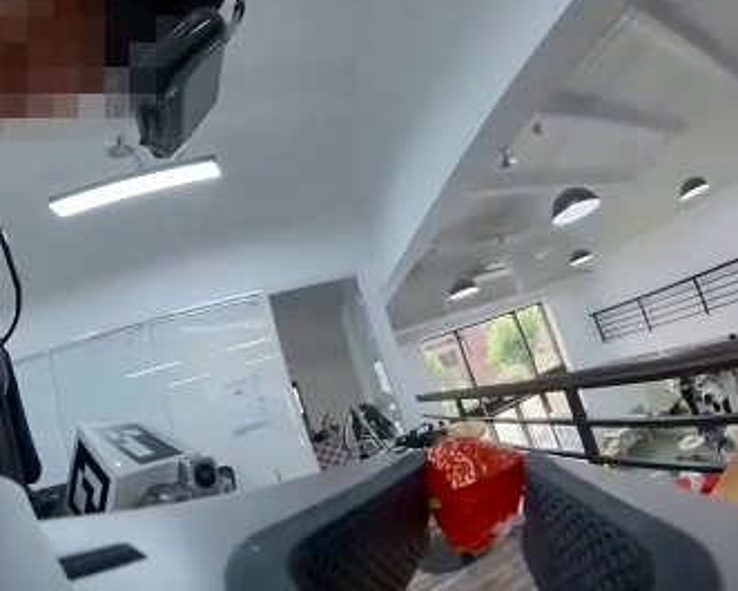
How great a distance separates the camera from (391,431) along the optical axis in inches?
77.06

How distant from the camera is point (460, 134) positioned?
1.444 metres

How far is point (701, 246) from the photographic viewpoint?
3.588 metres

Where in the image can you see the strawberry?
(473, 491)

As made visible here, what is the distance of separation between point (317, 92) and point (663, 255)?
223.92 inches

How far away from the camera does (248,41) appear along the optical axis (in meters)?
2.060

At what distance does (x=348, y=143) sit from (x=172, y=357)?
2.406m

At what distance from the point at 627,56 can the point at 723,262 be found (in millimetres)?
3487

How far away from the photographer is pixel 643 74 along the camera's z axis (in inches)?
101.58

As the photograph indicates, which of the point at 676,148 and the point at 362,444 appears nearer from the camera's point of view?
the point at 362,444

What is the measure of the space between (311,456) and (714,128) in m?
6.446

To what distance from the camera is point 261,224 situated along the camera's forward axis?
322.0 centimetres

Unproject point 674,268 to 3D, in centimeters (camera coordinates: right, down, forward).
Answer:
(497.9, -52.3, 412.4)

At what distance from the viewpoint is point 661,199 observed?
4071 mm

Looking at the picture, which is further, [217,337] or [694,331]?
[694,331]

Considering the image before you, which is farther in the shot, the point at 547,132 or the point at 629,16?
the point at 547,132

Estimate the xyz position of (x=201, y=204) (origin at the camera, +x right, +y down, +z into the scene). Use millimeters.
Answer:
(-1571, -832, 3162)

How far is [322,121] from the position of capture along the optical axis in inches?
111.17
